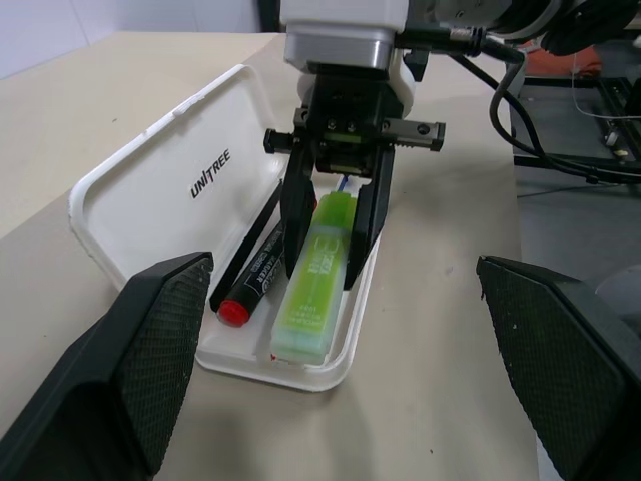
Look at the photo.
Question: Give me the width of the highlighter @ (315,281), please.
Answer: 1.0 in.

Question: What's the depth of the highlighter @ (315,281) in this frame?
Answer: 7.2 in.

Question: So how far is the red marker @ (250,281) from the open case @ (160,195)?
Answer: 2.7 in.

